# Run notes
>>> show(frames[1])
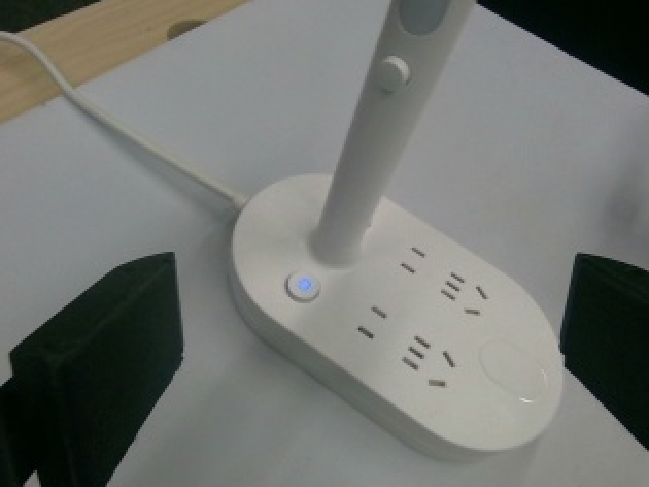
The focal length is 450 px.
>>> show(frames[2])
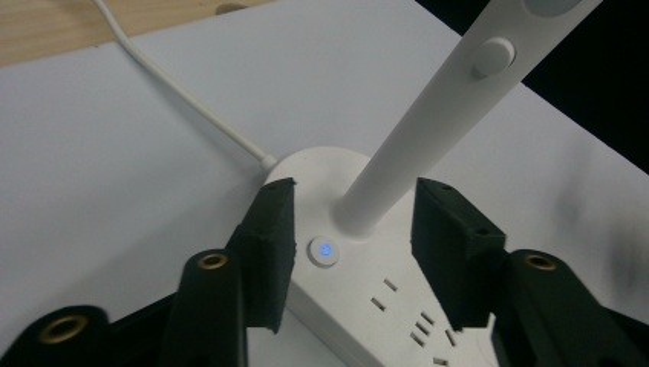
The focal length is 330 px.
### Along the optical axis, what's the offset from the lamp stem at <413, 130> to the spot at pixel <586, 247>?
17.1 centimetres

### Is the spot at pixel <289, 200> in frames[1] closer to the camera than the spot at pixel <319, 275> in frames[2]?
no

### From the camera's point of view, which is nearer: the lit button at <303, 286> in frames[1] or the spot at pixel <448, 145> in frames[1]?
the lit button at <303, 286> in frames[1]

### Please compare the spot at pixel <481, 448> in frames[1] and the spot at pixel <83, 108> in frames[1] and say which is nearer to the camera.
the spot at pixel <481, 448> in frames[1]

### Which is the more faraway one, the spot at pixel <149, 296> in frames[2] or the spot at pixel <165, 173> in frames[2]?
the spot at pixel <165, 173> in frames[2]

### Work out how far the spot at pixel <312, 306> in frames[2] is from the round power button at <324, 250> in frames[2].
2.6 centimetres

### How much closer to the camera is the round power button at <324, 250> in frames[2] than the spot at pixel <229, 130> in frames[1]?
13.6 centimetres

